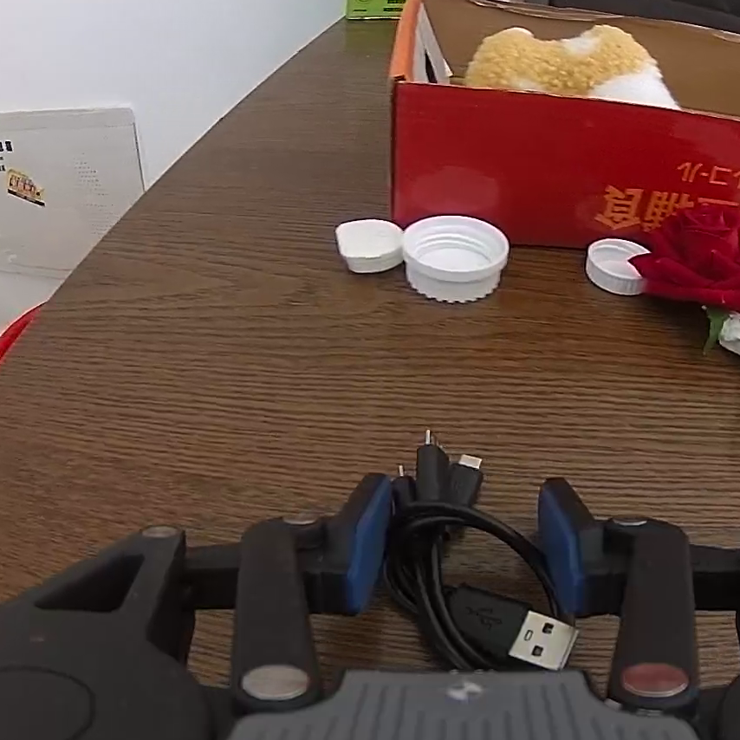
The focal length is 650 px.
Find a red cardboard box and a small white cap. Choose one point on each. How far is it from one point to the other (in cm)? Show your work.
Red cardboard box: pixel (645, 179), depth ~ 25.7 cm
Small white cap: pixel (371, 245), depth ~ 25.3 cm
Gap in the image plane ~ 11.6 cm
Depth gap = 25.7 - 25.3 = 0.4 cm
Total distance = sqrt(gap in the image plane**2 + depth gap**2) = sqrt(11.6**2 + 0.4**2) = 11.6 cm
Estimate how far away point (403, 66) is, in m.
0.24
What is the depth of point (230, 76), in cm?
78.9
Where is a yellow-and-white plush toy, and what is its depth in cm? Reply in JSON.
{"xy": [563, 62], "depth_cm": 31.0}
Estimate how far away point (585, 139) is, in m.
0.24
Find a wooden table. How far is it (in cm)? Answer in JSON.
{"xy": [211, 360], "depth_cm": 21.2}
